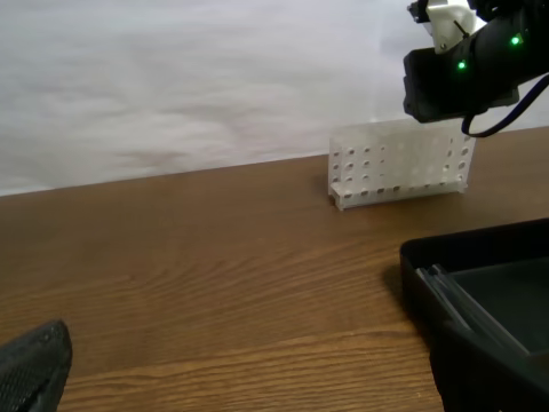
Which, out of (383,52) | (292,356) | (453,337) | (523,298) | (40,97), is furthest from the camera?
(383,52)

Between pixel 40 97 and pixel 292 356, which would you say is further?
pixel 40 97

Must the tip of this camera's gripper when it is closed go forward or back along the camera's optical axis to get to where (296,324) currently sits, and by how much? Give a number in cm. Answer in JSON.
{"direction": "forward", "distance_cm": 22.7}

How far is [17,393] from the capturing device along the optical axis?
7.6cm

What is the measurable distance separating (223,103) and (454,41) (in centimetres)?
33.9

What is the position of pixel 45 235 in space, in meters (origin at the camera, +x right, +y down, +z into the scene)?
(-0.301, 0.038, 0.465)

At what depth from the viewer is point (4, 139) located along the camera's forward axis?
53.6cm

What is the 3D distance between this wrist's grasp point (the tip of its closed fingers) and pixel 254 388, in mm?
200

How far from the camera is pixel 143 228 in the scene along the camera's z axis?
18.52 inches

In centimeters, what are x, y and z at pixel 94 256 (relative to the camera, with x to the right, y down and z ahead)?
(-21.2, 6.0, 42.1)

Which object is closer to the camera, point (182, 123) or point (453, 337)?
point (453, 337)

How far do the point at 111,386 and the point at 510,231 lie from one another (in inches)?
14.83

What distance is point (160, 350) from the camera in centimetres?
30.4

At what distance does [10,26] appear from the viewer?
473mm

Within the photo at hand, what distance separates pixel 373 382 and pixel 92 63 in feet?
1.736

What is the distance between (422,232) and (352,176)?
0.105 metres

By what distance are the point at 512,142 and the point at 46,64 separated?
0.752 meters

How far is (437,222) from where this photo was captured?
17.98 inches

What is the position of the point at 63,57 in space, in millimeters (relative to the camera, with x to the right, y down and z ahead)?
(-298, -210, 502)

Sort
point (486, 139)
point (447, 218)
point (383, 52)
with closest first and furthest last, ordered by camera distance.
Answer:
point (447, 218) → point (383, 52) → point (486, 139)

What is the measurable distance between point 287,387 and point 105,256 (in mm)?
266

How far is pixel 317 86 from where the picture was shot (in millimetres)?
598

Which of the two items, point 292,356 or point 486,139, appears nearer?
point 292,356

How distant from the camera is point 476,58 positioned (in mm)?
315

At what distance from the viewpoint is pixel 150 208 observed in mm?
516

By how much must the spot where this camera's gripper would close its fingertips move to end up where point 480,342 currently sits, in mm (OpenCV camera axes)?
(53, -5, -11)

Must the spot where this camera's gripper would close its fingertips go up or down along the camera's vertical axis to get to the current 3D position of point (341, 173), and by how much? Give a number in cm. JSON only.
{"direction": "up", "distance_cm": 7.7}
